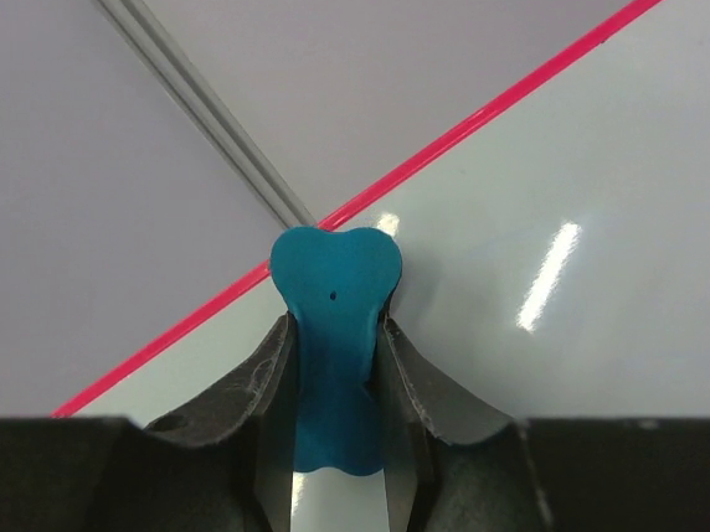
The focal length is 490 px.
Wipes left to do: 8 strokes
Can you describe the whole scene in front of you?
My two dark gripper fingers are closed around a teal object with rounded lobes at its ends and a small dark spot near the top. Behind it is a shiny whitish surface with bright reflections, bordered by a red strip running diagonally. Beyond the strip is a plain grey area crossed by a pale double line or groove.
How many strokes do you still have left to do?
I have 8 strokes left to do.
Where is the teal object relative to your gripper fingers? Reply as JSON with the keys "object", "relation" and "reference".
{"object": "teal object", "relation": "between", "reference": "gripper fingers"}
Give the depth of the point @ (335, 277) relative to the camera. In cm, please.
It's roughly 13.2 centimeters from the lens.
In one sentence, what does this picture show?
A blue-green, bone-shaped object is held between two dark gripper fingers in front of a glossy white surface with a red edge.
